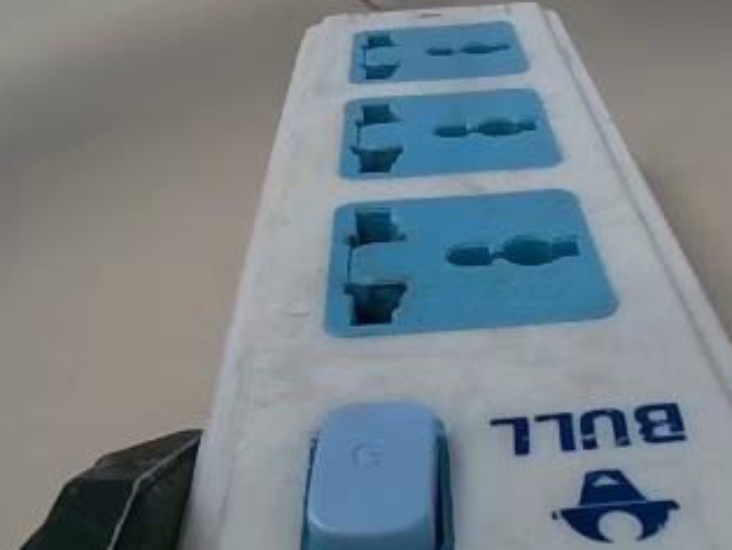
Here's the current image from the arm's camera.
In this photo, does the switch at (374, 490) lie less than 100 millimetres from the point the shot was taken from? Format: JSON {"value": true}
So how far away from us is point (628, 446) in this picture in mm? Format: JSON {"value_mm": 78}
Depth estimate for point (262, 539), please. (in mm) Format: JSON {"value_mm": 73}
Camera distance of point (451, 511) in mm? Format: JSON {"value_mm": 74}
